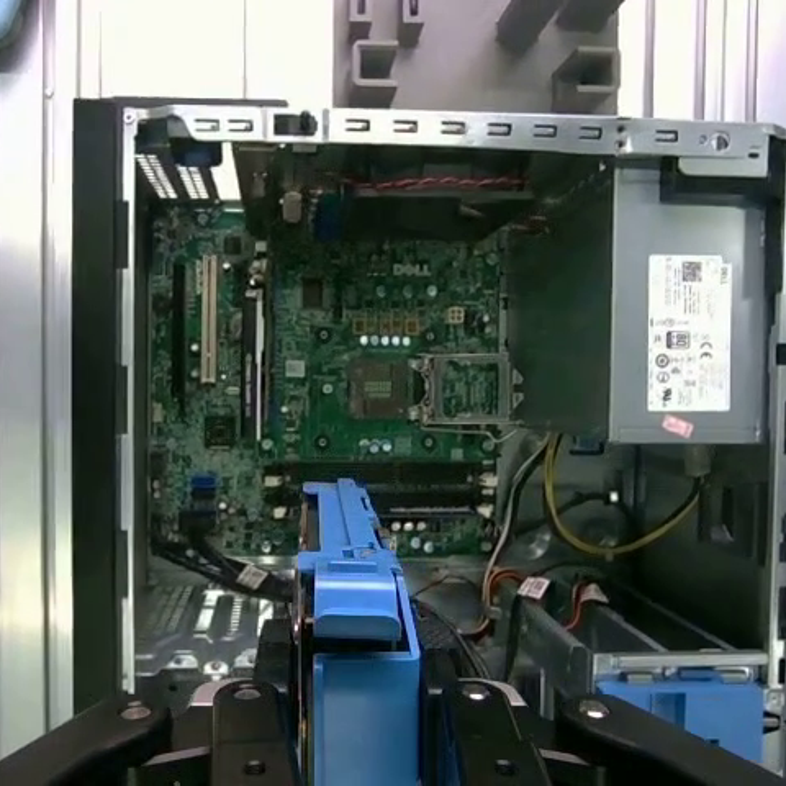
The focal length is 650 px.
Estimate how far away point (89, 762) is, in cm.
9.5
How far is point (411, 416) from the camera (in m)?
0.457
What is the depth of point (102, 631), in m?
0.295
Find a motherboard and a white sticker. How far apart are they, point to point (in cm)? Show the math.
Motherboard: pixel (313, 359), depth ≈ 45.4 cm
White sticker: pixel (691, 287), depth ≈ 32.1 cm
Offset in the image plane ≈ 18.9 cm
Depth offset = 45.4 - 32.1 = 13.3 cm
Total distance = sqrt(offset in the image plane^2 + depth offset^2) = sqrt(18.9^2 + 13.3^2) = 23.1 cm
